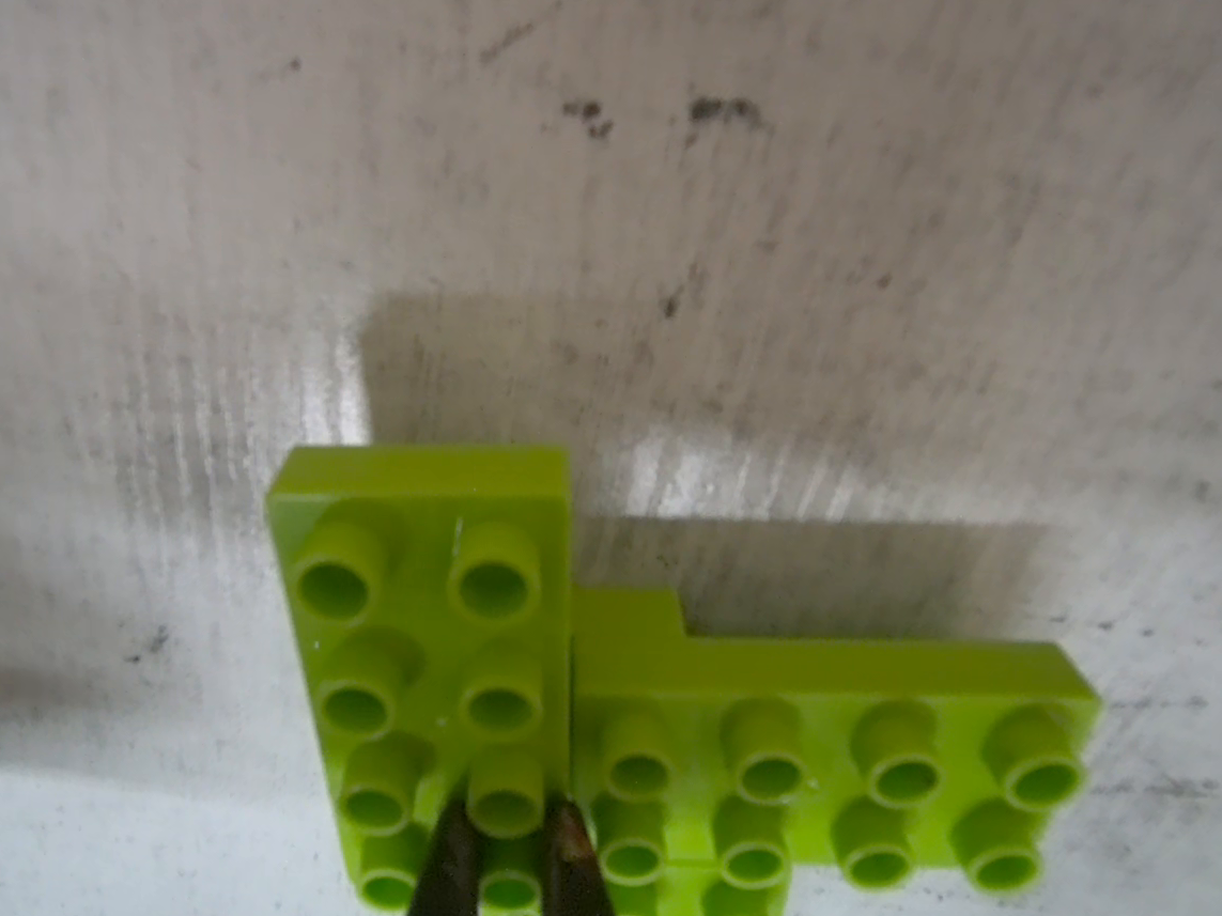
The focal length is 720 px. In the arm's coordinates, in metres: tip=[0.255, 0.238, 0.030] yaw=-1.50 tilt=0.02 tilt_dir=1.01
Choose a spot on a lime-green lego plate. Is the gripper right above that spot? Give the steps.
Lime-green lego plate: at (418, 540)
Where the gripper would land: (514, 853)
Offset right in the image ≈ -0.011 m
Offset up in the image ≈ 0.046 m
Image right, in the arm's axes = (cos(yaw), sin(yaw)) = (cos(-1.50), sin(-1.50)) = (0.071, -0.997)
Image up, in the arm's axes = (-sin(yaw), cos(yaw)) = (0.997, 0.071)
Move = offset right × image right + offset up × image up = -0.011 × (0.071, -0.997) + 0.046 × (0.997, 0.071) = (0.045, 0.014) m
New position = tip + move = (0.255, 0.238) + (0.045, 0.014) = (0.300, 0.252) m
Distance to move = √(0.045² + 0.014²) = 0.047 m
Lined up (within 0.02 m)? 0.047 ≥ 0.02, so no
